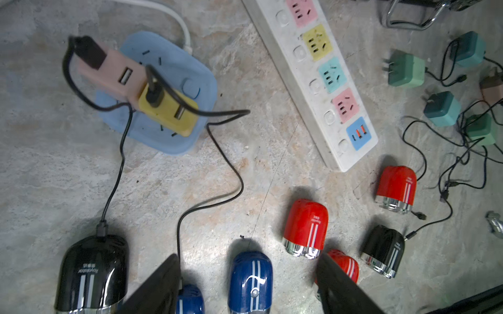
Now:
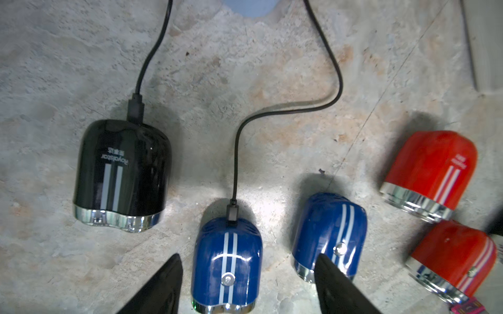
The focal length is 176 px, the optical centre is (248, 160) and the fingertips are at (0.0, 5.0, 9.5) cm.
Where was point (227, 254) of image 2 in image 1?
out of view
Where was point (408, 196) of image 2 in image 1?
[293, 246]
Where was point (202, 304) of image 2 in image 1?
out of view
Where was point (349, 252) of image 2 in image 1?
[261, 292]
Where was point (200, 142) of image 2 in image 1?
[151, 236]
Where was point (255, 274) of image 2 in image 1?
out of view
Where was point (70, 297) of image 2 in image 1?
out of view
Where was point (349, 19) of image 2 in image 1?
[242, 143]
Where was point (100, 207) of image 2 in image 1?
[76, 308]
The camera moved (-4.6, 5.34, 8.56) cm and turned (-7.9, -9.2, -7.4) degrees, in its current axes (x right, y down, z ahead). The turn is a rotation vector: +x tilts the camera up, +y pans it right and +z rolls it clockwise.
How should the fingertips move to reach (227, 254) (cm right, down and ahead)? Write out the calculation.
Same point in image 1: out of view, so can't triangulate
Estimated depth ~ 12.9 cm
Right of the camera ~ -1.5 cm
Down from the camera ~ 6.4 cm
From the fingertips = (right, down, depth) - fingertips = (-1.5, 6.4, 12.9) - (0.0, 5.0, 9.5) = (-1.5, 1.4, 3.4) cm
Would closing now pinch that exact spot? no
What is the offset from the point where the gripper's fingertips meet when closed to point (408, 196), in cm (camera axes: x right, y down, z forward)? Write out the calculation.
Same point in image 1: (293, 246)
Lens distortion: small
Without the rotation = (293, 246) rotated by (7.9, 9.2, 7.4) degrees = (311, 228)
Parallax in x = 311 - 408 = -97 px
Pixels from centre = 311 - 248 = 63 px
Depth = (focal length * move right - pixels from centre * move ahead) / parallax = (176 * (-4.6) - 63 * 8.56) / (-97) = (-809.6 - 539.28) / (-97) = -1348.88 / (-97) = 13.9 cm
Right of the camera ~ 12.7 cm
Down from the camera ~ 2.6 cm
From the fingertips = (right, down, depth) - fingertips = (12.7, 2.6, 13.9) - (0.0, 5.0, 9.5) = (12.7, -2.4, 4.4) cm
Would closing now pinch that exact spot? no
